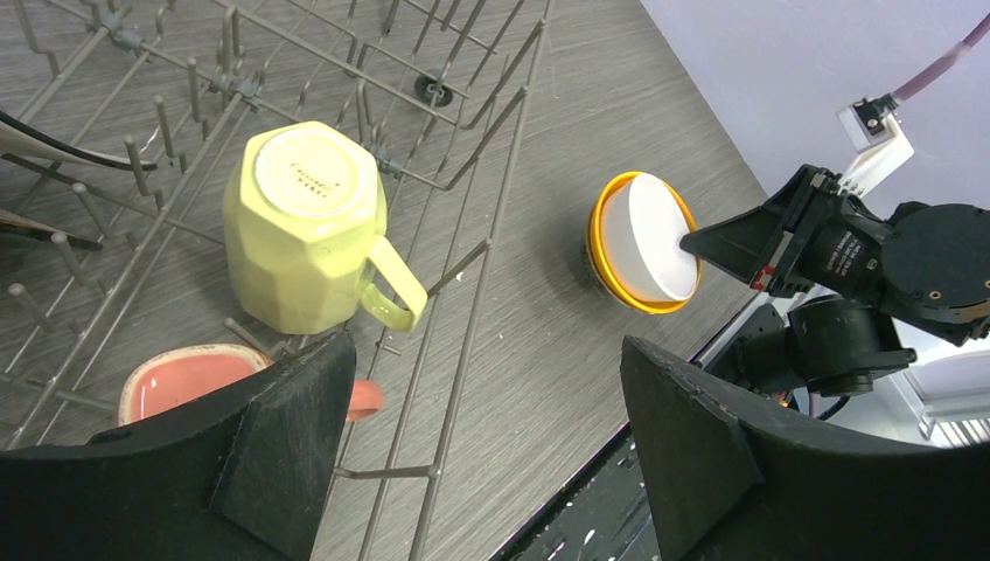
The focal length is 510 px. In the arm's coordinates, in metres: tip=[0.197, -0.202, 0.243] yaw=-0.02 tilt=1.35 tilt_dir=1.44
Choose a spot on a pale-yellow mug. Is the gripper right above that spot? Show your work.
Pale-yellow mug: at (311, 248)
Where the gripper would land: (374, 414)
Gap right in the picture ~ -0.045 m
Gap up in the picture ~ 0.061 m
Picture right, in the arm's axes = (cos(yaw), sin(yaw)) = (cos(-0.02), sin(-0.02)) = (1.000, -0.020)
Picture up, in the arm's axes = (-sin(yaw), cos(yaw)) = (0.020, 1.000)
Move = gap right * picture right + gap up * picture up = -0.045 * (1.000, -0.020) + 0.061 * (0.020, 1.000) = (-0.044, 0.062) m
Target = tip + move = (0.197, -0.202) + (-0.044, 0.062) = (0.153, -0.140) m
Length of the move = sqrt((-0.044)**2 + 0.062**2) = 0.076 m
Lined up (within 0.02 m)? 0.076 >= 0.02, so no
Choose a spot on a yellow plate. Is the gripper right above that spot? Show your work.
Yellow plate: at (599, 263)
Where the gripper would land: (374, 414)
Gap right in the picture ~ 0.188 m
Gap up in the picture ~ 0.149 m
Picture right, in the arm's axes = (cos(yaw), sin(yaw)) = (cos(-0.02), sin(-0.02)) = (1.000, -0.020)
Picture up, in the arm's axes = (-sin(yaw), cos(yaw)) = (0.020, 1.000)
Move = gap right * picture right + gap up * picture up = 0.188 * (1.000, -0.020) + 0.149 * (0.020, 1.000) = (0.191, 0.145) m
Target = tip + move = (0.197, -0.202) + (0.191, 0.145) = (0.388, -0.057) m
Length of the move = sqrt(0.191**2 + 0.145**2) = 0.240 m
Lined up (within 0.02 m)? 0.240 >= 0.02, so no
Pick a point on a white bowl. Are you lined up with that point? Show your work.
White bowl: at (645, 222)
Where the gripper would land: (374, 414)
Gap right in the picture ~ 0.215 m
Gap up in the picture ~ 0.179 m
Picture right, in the arm's axes = (cos(yaw), sin(yaw)) = (cos(-0.02), sin(-0.02)) = (1.000, -0.020)
Picture up, in the arm's axes = (-sin(yaw), cos(yaw)) = (0.020, 1.000)
Move = gap right * picture right + gap up * picture up = 0.215 * (1.000, -0.020) + 0.179 * (0.020, 1.000) = (0.219, 0.175) m
Target = tip + move = (0.197, -0.202) + (0.219, 0.175) = (0.416, -0.027) m
Length of the move = sqrt(0.219**2 + 0.175**2) = 0.280 m
Lined up (within 0.02 m)? 0.280 >= 0.02, so no
